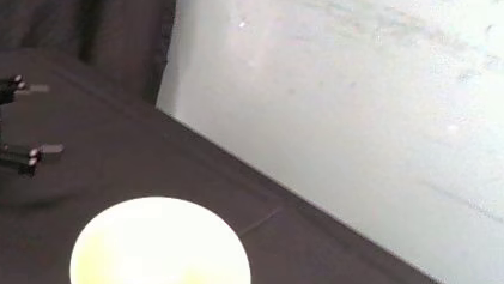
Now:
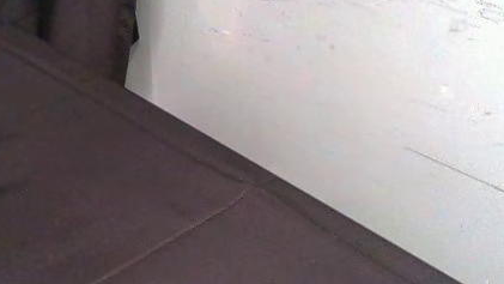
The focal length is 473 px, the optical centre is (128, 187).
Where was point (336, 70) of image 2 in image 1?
[355, 105]
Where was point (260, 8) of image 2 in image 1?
[287, 46]
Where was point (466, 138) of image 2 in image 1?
[471, 173]
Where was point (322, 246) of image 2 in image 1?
[343, 261]
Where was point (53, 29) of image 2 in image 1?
[93, 53]
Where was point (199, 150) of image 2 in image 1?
[233, 172]
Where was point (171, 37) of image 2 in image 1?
[200, 65]
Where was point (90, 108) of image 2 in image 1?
[134, 129]
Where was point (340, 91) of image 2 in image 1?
[358, 125]
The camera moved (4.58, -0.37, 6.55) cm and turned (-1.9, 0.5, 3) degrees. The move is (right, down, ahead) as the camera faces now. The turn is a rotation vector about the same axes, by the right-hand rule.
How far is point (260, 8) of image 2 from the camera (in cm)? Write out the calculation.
Same point in image 1: (287, 46)
Lens distortion: small
Without the rotation = (287, 46) rotated by (1.9, -0.5, -3) degrees = (276, 21)
Shift in x = 276 - 260 = 16 px
Pixels from centre = 276 - 128 = 148 px
Depth = (focal length × move right - pixels from centre × move ahead) / shift = (473 × 4.58 - 148 × 6.55) / 16 = (2166.34 - 969.4) / 16 = 1196.94 / 16 = 74.8 cm
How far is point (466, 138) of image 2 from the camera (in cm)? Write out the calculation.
Same point in image 1: (471, 173)
Lens distortion: too large to triangulate
Estimated depth ≈ 56.1 cm
